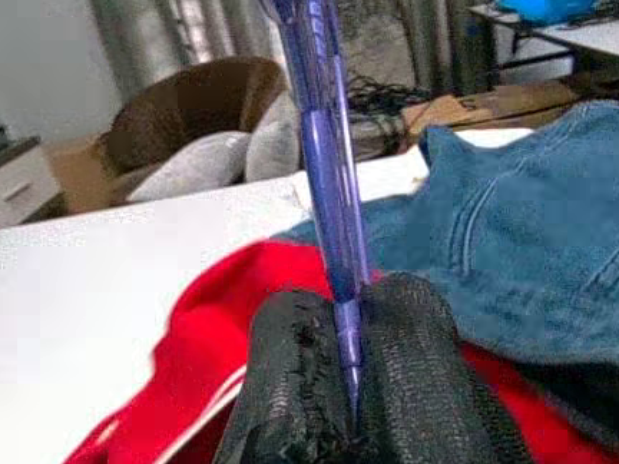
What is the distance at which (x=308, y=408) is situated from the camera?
0.063 meters

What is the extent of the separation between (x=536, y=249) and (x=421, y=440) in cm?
23.2

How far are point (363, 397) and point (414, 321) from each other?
1.5 cm

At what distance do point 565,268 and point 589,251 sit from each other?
0.014 meters

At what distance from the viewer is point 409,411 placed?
0.062 metres

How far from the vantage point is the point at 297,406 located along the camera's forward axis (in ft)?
0.205

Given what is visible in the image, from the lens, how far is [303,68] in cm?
9.4

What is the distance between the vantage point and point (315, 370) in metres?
0.069

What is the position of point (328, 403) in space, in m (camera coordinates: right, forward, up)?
(0.002, 0.065, -0.019)

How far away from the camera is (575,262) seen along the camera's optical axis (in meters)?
0.253

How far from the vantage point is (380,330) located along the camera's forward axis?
0.078m

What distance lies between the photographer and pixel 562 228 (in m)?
0.274

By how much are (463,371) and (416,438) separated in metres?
0.013

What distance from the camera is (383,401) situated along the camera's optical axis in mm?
64

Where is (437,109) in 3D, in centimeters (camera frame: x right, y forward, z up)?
(31.9, 144.4, 30.1)

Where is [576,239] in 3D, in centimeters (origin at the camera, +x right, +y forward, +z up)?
(12.3, 26.4, -0.4)
